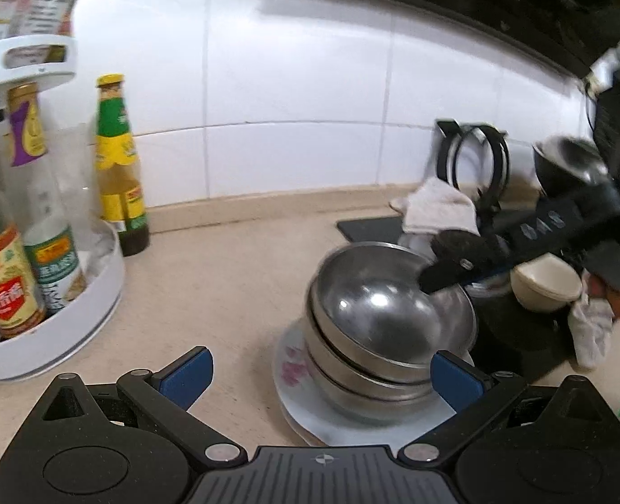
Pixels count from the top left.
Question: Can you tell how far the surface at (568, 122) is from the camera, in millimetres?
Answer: 792 millimetres

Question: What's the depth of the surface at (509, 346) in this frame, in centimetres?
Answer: 32.3 centimetres

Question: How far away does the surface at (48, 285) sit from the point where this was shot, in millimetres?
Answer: 270 millimetres

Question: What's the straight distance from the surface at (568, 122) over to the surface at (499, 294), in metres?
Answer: 0.844 metres

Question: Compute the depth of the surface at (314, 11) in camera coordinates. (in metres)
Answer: 0.456 metres

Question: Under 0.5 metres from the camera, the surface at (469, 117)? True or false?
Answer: false

